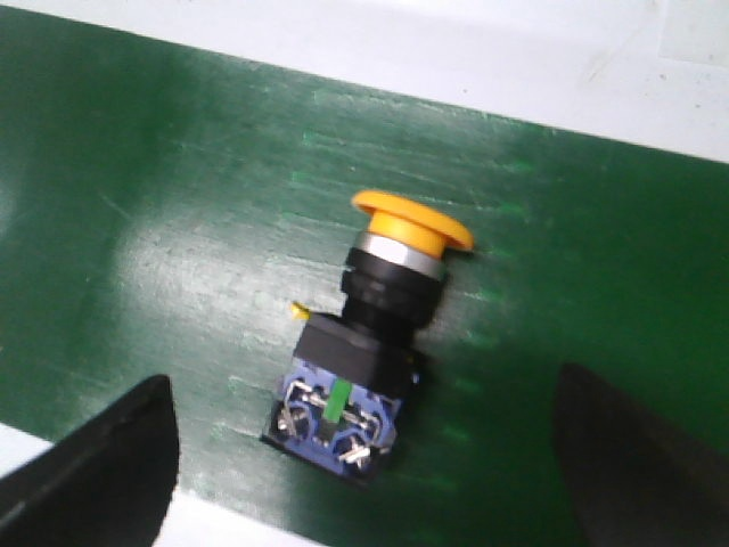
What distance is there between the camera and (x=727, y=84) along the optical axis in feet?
0.813

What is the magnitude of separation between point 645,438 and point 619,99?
0.674 feet

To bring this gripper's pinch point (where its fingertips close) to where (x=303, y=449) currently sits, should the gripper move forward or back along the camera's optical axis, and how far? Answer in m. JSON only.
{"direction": "forward", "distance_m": 0.043}

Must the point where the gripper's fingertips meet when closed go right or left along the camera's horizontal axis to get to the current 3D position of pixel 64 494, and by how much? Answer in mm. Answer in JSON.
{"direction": "left", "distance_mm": 42}

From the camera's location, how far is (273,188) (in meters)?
0.199

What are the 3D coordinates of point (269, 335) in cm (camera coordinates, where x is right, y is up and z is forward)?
(-3.1, -2.6, 19.0)

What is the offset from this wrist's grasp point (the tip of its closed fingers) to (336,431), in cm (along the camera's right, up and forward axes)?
(-1.0, -1.6, 4.1)

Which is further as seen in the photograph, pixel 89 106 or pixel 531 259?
pixel 89 106

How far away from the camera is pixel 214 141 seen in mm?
205

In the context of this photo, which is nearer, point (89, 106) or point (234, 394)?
point (234, 394)

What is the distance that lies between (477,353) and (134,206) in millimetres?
132

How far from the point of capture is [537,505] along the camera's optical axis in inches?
6.71

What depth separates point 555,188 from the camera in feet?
0.609

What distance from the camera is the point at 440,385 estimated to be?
0.591ft

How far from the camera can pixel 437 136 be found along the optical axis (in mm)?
194

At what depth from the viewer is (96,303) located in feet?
0.656

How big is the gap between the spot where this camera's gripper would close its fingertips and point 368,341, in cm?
4.2

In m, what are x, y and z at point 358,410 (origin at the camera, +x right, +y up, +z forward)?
(-0.001, -0.042, 0.158)

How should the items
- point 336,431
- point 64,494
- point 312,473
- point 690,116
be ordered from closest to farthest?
point 64,494
point 336,431
point 312,473
point 690,116

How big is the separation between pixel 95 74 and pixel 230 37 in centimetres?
6.5

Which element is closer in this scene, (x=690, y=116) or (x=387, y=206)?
(x=387, y=206)

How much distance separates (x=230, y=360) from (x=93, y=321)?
5.2 cm

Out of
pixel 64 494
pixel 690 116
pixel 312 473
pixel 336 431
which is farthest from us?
pixel 690 116

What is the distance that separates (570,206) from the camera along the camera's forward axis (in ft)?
0.603

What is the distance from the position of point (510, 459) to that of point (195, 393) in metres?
0.105

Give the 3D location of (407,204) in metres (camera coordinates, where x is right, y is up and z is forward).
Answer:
(0.013, 0.016, 0.164)

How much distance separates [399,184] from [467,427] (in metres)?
0.083
